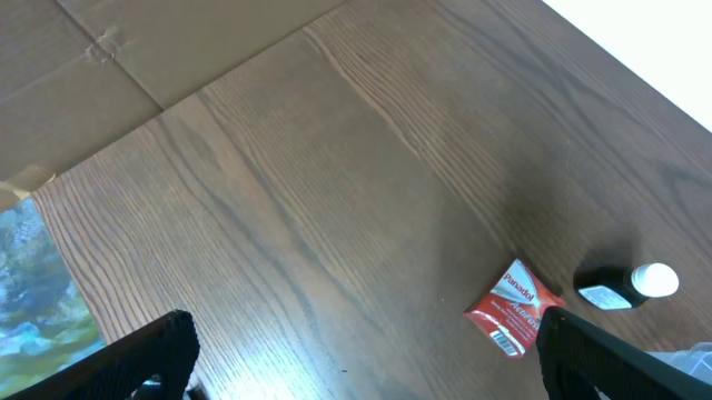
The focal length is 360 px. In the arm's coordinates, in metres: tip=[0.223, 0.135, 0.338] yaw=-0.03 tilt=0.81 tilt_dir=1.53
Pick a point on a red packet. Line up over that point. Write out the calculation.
Red packet: pixel (507, 312)
Going straight down, the gripper lands at: (353, 332)
Error right in the picture ≈ 0.169 m
Error up in the picture ≈ 0.020 m
Picture right, in the arm's axes = (cos(yaw), sin(yaw)) = (cos(-0.03), sin(-0.03)) = (1.000, -0.030)
Picture up, in the arm's axes = (-sin(yaw), cos(yaw)) = (0.030, 1.000)
Move = error right × picture right + error up × picture up = 0.169 × (1.000, -0.030) + 0.020 × (0.030, 1.000) = (0.170, 0.015) m
New position = tip + move = (0.223, 0.135) + (0.170, 0.015) = (0.393, 0.150) m
Length of the move = √(0.170² + 0.015²) = 0.171 m
Lined up to begin with (within 0.02 m)? 0.171 ≥ 0.02, so no
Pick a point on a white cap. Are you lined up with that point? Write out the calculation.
White cap: pixel (653, 277)
Going straight down, the gripper lands at: (353, 332)
Error right in the picture ≈ 0.280 m
Error up in the picture ≈ 0.048 m
Picture right, in the arm's axes = (cos(yaw), sin(yaw)) = (cos(-0.03), sin(-0.03)) = (1.000, -0.030)
Picture up, in the arm's axes = (-sin(yaw), cos(yaw)) = (0.030, 1.000)
Move = error right × picture right + error up × picture up = 0.280 × (1.000, -0.030) + 0.048 × (0.030, 1.000) = (0.281, 0.040) m
New position = tip + move = (0.223, 0.135) + (0.281, 0.040) = (0.504, 0.175) m
Length of the move = √(0.281² + 0.040²) = 0.284 m
Lined up (within 0.02 m)? 0.284 ≥ 0.02, so no
